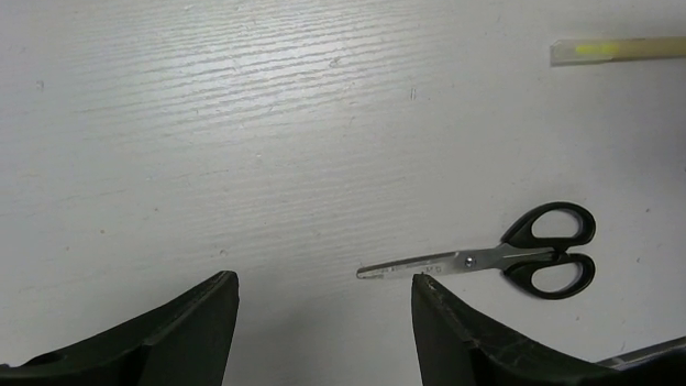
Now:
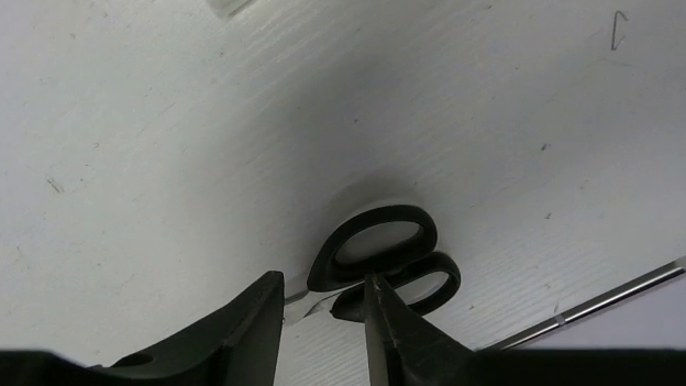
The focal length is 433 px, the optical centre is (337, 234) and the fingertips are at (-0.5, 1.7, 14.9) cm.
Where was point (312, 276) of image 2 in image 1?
[505, 235]
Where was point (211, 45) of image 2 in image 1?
[539, 72]
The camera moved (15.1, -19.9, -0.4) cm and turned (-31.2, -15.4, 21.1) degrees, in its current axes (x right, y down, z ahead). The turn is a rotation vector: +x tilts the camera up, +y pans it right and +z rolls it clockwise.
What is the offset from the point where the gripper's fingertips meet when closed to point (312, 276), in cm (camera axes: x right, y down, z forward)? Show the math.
In image 1: (505, 235)
Lens distortion: small
Corrected for the turn = (505, 235) rotated by (31.2, 15.4, -21.1) degrees = (651, -173)
Parallax in y = -173 - 276 = -449 px
Pixels from centre = -173 - 234 = -407 px
Depth = (focal length * move down - pixels from centre * move ahead) / parallax = (433 * (-19.9) - (-407) * (-0.4)) / (-449) = (-8616.7 - 162.8) / (-449) = -8779.5 / (-449) = 19.6 cm
Right of the camera = (x - centre x) * depth / focal length = (312 - 337) * 19.6 / 433 = -1.1 cm
Down from the camera = (y - centre y) * depth / focal length = (276 - 234) * 19.6 / 433 = 1.9 cm
From the fingertips = (right, down, depth) - fingertips = (-1.1, 1.9, 19.6) - (-0.5, 1.7, 14.9) = (-0.6, 0.2, 4.7) cm
Between the fingers? no
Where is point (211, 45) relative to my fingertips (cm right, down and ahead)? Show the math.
In image 1: (539, 72)
Lens distortion: small
Corrected for the turn = (539, 72) rotated by (31.2, 15.4, -21.1) degrees = (703, -615)
Parallax in y = -615 - 45 = -660 px
Pixels from centre = -615 - 234 = -849 px
Depth = (focal length * move down - pixels from centre * move ahead) / parallax = (433 * (-19.9) - (-849) * (-0.4)) / (-660) = (-8616.7 - 339.6) / (-660) = -8956.3 / (-660) = 13.6 cm
Right of the camera = (x - centre x) * depth / focal length = (211 - 337) * 13.6 / 433 = -4.0 cm
Down from the camera = (y - centre y) * depth / focal length = (45 - 234) * 13.6 / 433 = -5.9 cm
From the fingertips = (right, down, depth) - fingertips = (-4.0, -5.9, 13.6) - (-0.5, 1.7, 14.9) = (-3.5, -7.6, -1.3) cm
Between the fingers? no
